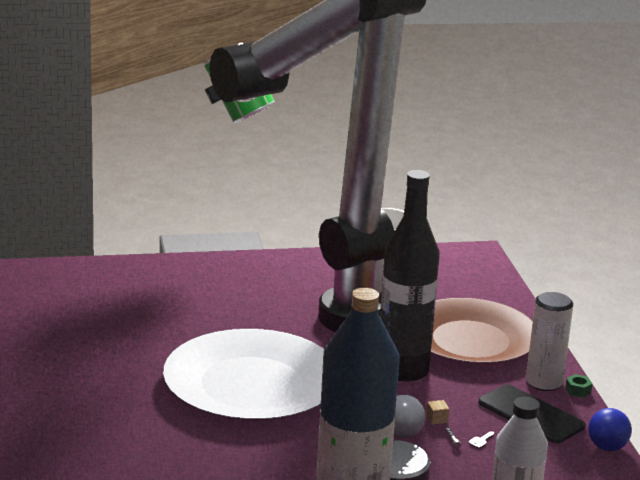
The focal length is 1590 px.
[request] From this vantage point, how far off is the bottle at <411, 282>?
[reply] 7 feet
[request] Camera distance of the ball at <610, 429>?
[reply] 7 feet
[request] Could you check which is nearer to the camera, pixel <362, 281> or pixel <523, 459>?
[reply] pixel <523, 459>
[request] Let me know the depth of pixel <315, 154>.
[reply] 18 feet
[request] Checking: how far is the nut at <578, 385> from my camera right now?
[reply] 7 feet
[request] Depth estimate for pixel <453, 300>, please.
[reply] 8 feet
[request] How far away from the viewer does pixel <142, 349> sit?
[reply] 7 feet
